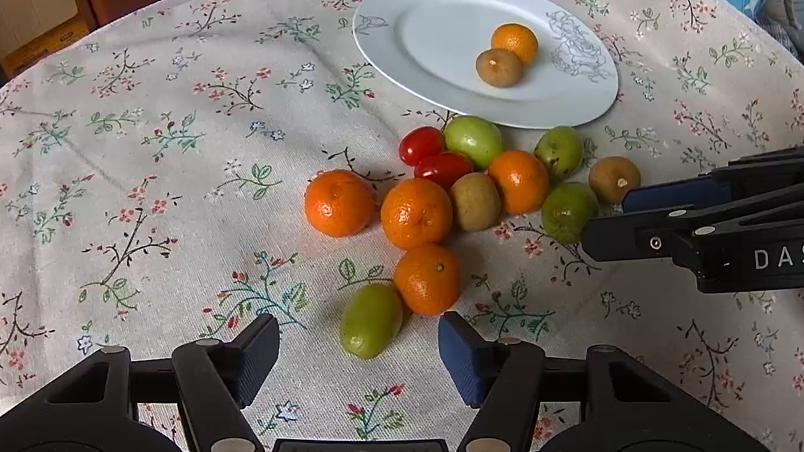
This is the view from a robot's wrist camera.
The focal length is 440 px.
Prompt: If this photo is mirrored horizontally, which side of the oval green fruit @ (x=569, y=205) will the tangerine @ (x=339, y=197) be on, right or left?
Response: right

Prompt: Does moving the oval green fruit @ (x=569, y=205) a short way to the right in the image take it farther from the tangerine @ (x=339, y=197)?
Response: yes

